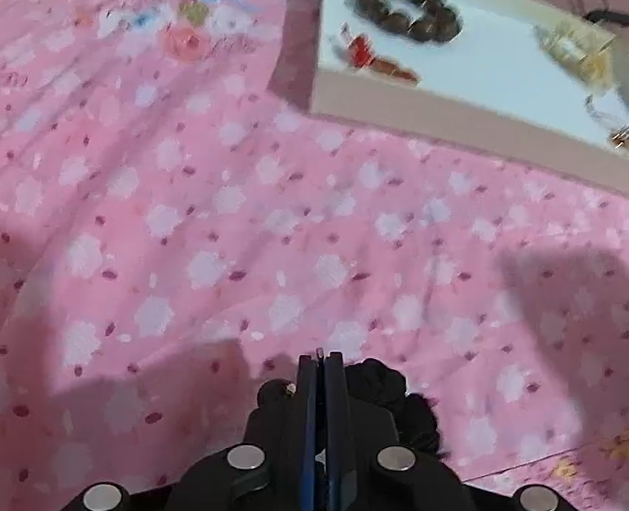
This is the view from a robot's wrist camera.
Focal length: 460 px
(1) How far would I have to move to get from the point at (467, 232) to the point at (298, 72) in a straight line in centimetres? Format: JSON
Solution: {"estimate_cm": 14.1}
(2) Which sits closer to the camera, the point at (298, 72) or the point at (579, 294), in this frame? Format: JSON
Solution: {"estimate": "point at (579, 294)"}
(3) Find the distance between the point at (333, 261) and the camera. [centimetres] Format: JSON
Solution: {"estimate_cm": 19.6}
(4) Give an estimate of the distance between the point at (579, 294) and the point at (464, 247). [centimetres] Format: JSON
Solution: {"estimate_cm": 7.2}
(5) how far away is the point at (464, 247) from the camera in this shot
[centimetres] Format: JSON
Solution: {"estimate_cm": 21.5}
